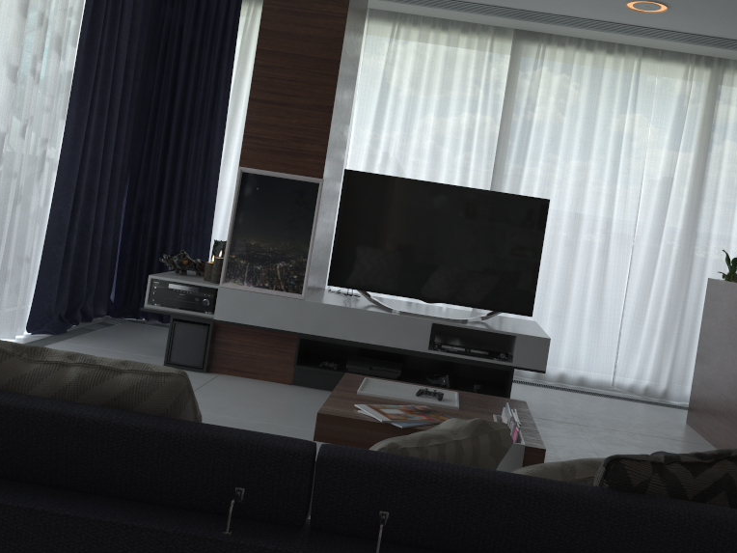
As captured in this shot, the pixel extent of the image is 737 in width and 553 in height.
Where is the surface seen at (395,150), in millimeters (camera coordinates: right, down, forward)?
(201, -958, 6414)

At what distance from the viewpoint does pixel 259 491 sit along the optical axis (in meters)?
1.64

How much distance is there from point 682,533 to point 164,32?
572 cm

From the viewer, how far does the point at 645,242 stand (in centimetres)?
624

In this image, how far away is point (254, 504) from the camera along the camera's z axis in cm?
165

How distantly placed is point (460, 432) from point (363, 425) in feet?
3.97

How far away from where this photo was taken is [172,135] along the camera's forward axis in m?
6.38

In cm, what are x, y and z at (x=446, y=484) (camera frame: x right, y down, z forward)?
(14, 38, 159)

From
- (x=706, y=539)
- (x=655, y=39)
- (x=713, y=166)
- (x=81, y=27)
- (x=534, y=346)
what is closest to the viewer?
(x=706, y=539)

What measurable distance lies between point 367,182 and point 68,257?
2.10 meters

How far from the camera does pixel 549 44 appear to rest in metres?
6.21

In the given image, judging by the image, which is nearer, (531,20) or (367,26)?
(531,20)

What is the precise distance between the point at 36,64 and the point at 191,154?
172 centimetres

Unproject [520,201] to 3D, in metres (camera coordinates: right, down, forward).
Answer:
(0.90, -0.44, 4.97)

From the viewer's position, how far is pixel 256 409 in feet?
14.2

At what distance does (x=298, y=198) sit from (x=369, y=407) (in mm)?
2062

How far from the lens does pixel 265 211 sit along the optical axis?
4.95 meters

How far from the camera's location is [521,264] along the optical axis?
16.4ft

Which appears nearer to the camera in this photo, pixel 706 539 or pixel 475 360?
pixel 706 539

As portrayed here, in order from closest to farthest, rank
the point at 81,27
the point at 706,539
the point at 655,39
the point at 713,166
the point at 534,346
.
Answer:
the point at 706,539 < the point at 534,346 < the point at 81,27 < the point at 655,39 < the point at 713,166

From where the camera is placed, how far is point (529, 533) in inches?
62.8

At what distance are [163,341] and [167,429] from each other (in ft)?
14.1

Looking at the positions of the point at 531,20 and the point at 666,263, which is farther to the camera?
the point at 666,263
